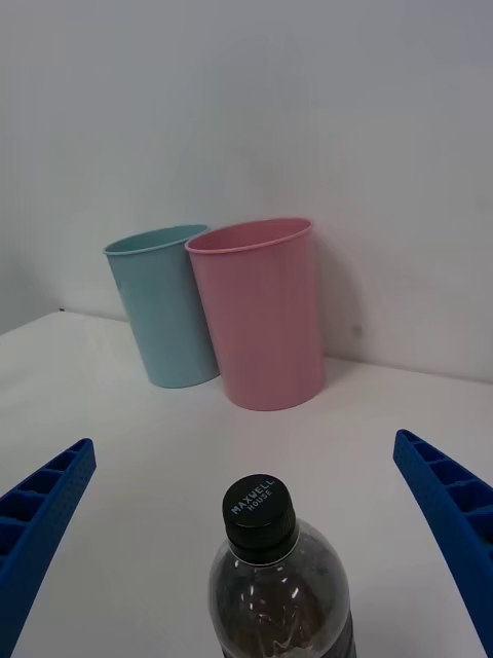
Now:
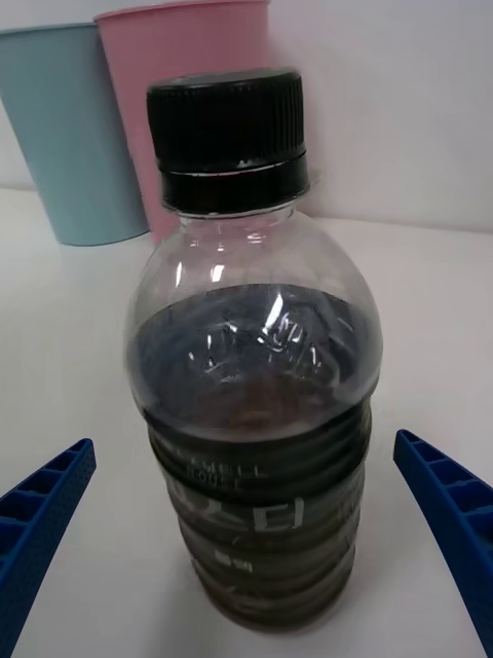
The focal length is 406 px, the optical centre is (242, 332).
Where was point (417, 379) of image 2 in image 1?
[428, 556]
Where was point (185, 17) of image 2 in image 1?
[250, 255]
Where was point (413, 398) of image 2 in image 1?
[422, 576]
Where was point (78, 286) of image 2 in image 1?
[165, 431]
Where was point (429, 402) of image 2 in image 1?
[436, 581]
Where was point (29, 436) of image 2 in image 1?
[131, 578]
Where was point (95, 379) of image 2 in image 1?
[177, 530]
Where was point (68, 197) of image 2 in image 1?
[159, 353]
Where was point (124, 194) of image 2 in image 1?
[202, 349]
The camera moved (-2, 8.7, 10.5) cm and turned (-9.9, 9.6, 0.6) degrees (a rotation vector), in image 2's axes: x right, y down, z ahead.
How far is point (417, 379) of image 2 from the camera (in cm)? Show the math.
Same point in image 1: (428, 556)
Lens distortion: small
With the camera's turn undone = (428, 556) rotated by (9.9, -9.6, -0.6) degrees = (343, 461)
Parallax in y = 461 - 379 = 82 px
Pixels from centre = 461 - 332 = 129 px
Depth = (focal length * move down - pixels from centre * move ahead) / parallax = (406 * 8.7 - 129 * 10.5) / 82 = (3532.2 - 1354.5) / 82 = 2177.7 / 82 = 26.6 cm
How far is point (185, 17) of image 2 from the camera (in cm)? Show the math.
Same point in image 1: (250, 255)
Lens distortion: too large to triangulate
Depth: about 31.0 cm
